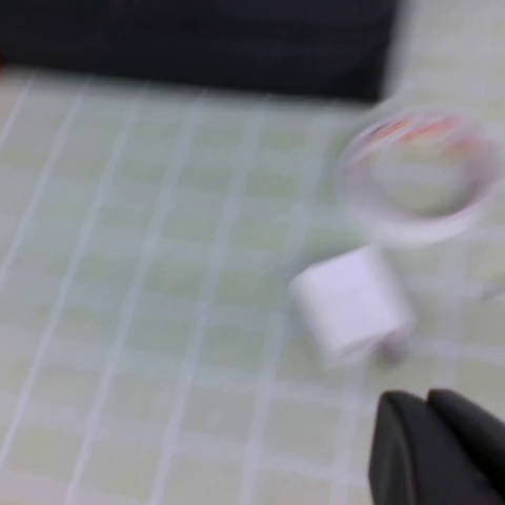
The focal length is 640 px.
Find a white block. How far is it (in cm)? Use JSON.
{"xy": [354, 305], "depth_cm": 38.7}
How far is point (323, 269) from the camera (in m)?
0.401
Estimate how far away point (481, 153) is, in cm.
44.6
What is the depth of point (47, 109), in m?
0.546
